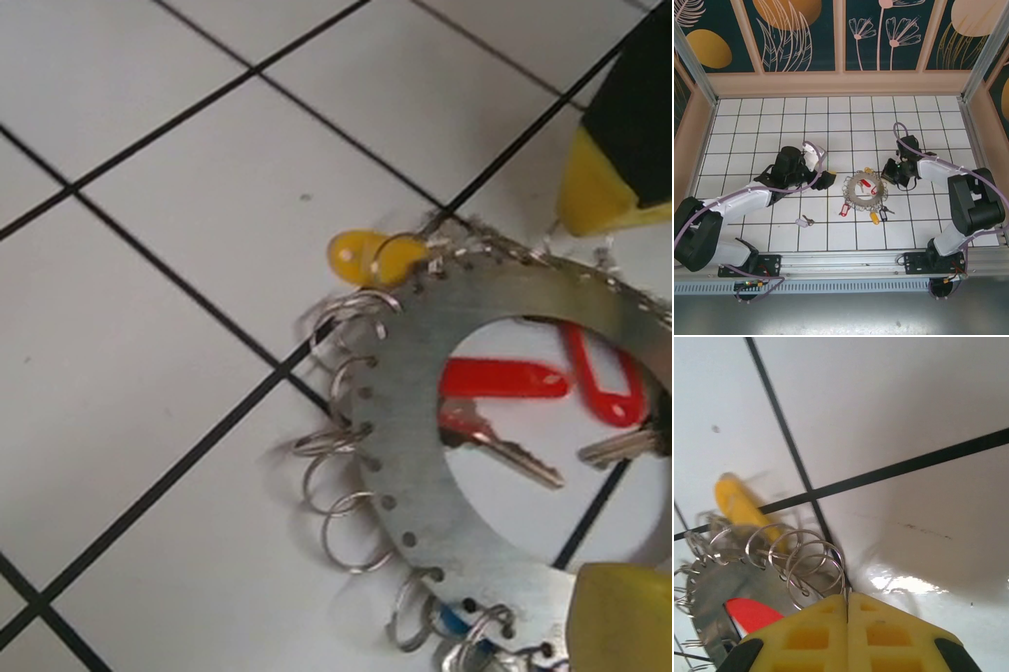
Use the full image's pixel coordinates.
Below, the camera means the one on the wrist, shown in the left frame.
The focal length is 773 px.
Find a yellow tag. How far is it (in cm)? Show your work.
Position in the image: (373, 256)
Edge pixels: (328, 260), (421, 260)
Size in pixels = 421 − 328 = 93 px
Actual size ≈ 3.5 cm
Distance from the camera = focal length × actual size ÷ size in pixels = 773 × 3.5 ÷ 93 = 29.1 cm
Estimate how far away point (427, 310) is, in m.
0.27
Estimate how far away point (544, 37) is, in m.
0.37
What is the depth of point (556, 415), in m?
0.25
